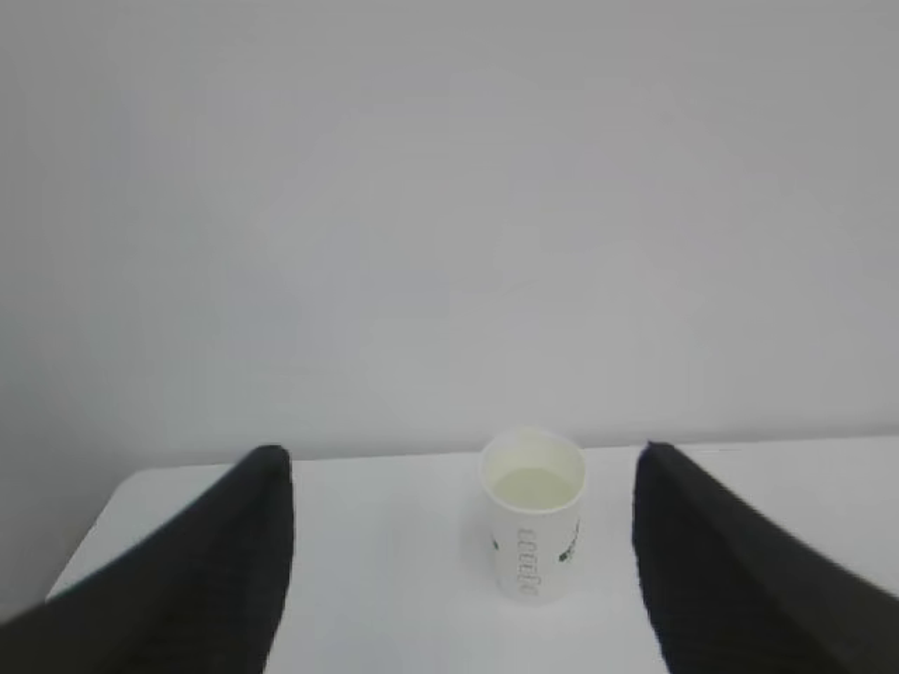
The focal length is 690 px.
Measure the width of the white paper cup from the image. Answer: 0.061 m
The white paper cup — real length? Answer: 0.129 m
